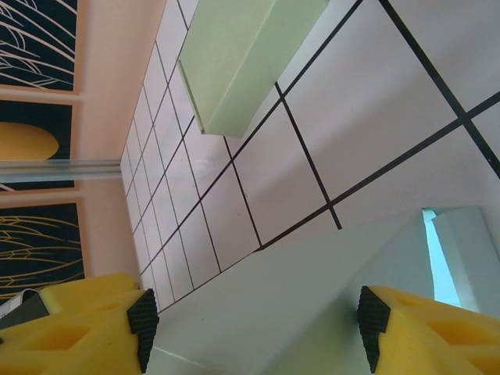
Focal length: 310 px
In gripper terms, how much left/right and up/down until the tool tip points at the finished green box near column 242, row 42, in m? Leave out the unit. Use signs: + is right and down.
(-0.008, -0.069)
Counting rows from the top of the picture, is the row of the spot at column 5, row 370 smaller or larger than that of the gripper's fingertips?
larger
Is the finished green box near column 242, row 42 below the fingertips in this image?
no
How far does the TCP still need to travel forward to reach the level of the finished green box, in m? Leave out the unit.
0.189
